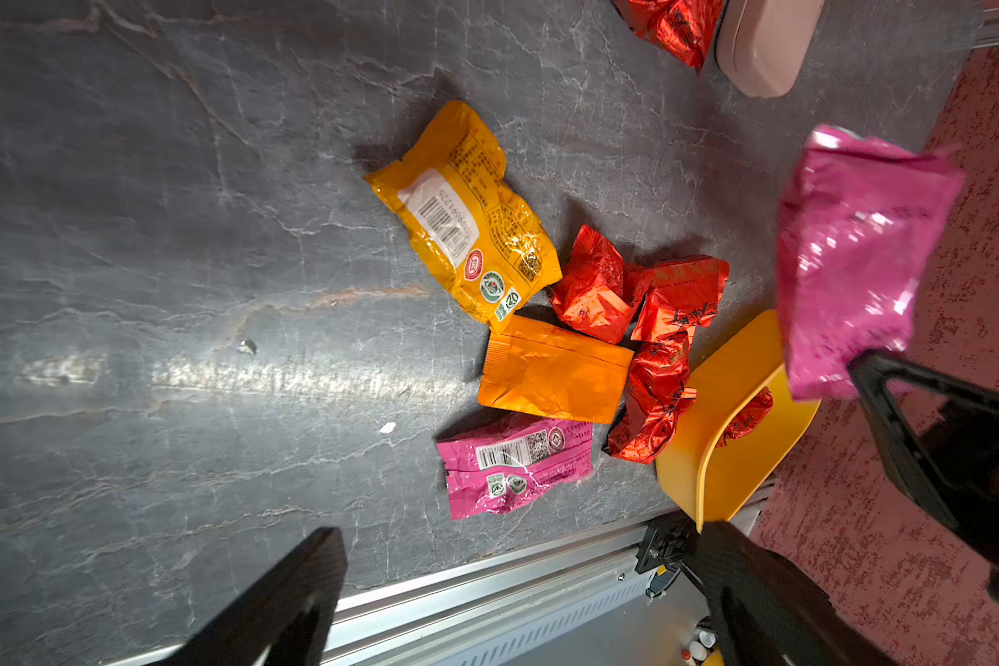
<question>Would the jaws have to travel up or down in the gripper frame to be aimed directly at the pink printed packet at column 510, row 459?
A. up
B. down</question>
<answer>B.</answer>
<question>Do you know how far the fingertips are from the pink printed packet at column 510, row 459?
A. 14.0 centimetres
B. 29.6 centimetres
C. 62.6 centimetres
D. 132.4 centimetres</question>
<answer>A.</answer>
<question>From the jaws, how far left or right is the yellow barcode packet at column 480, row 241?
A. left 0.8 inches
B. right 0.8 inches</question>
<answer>A.</answer>
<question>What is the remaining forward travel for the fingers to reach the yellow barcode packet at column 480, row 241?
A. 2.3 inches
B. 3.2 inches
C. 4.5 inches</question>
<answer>C.</answer>
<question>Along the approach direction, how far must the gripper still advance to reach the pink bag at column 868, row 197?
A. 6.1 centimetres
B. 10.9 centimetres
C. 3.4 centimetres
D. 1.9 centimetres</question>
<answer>B.</answer>
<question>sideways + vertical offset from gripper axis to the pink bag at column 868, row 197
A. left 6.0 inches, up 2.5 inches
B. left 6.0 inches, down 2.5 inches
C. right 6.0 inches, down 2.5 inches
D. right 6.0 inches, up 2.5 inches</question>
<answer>D.</answer>
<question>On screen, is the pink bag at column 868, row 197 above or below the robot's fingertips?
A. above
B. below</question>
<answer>A.</answer>
